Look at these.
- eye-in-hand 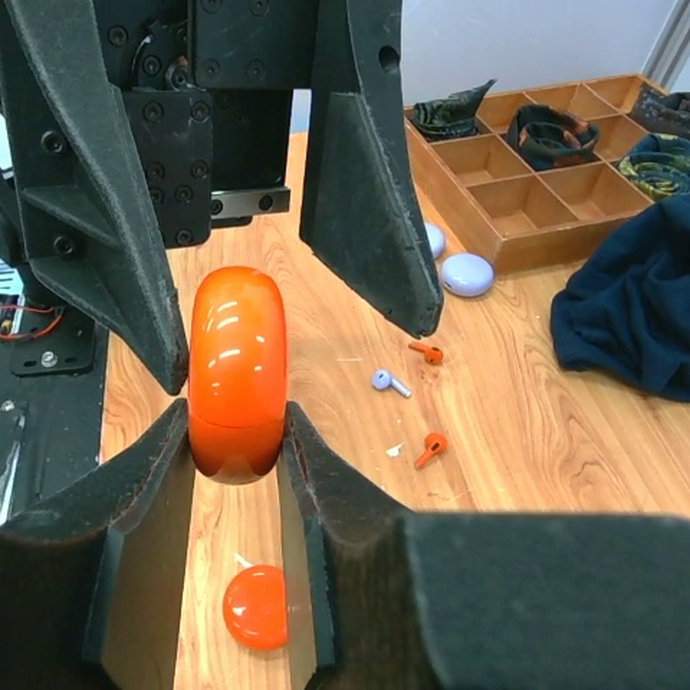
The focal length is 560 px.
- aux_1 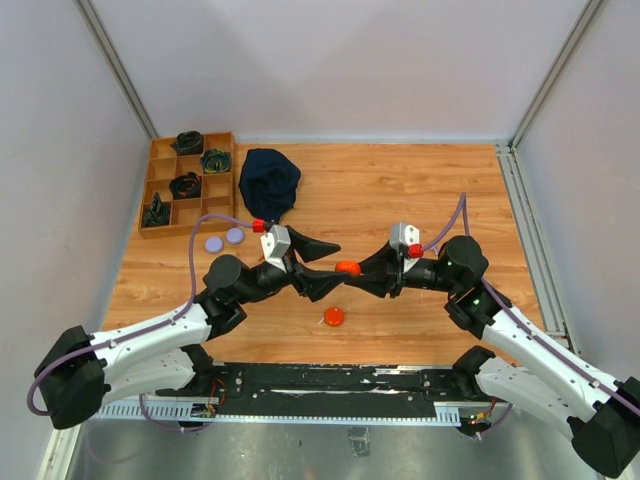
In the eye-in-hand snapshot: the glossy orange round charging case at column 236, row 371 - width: 20 mm
